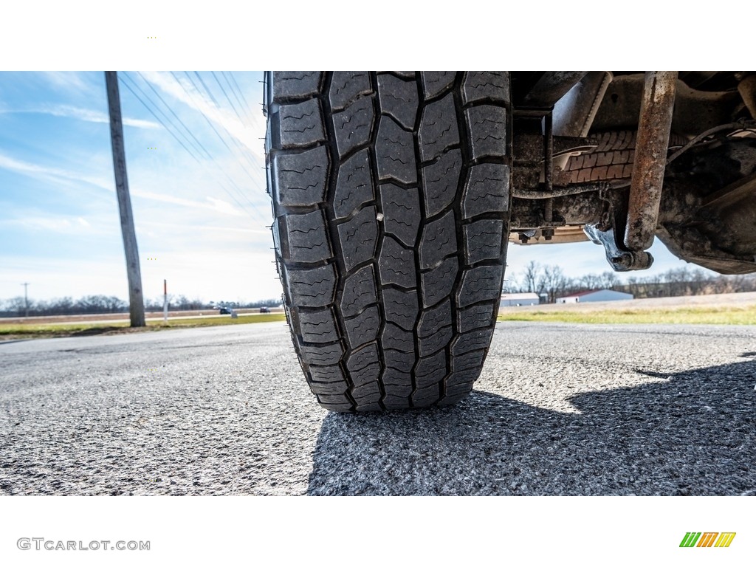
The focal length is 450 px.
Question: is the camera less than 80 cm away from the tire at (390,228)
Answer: yep

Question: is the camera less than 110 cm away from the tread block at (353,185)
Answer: yep

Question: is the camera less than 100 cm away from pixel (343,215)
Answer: yep

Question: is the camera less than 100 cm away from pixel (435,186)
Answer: yep

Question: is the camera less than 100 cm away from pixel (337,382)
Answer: yep

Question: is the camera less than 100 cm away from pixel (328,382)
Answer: yep

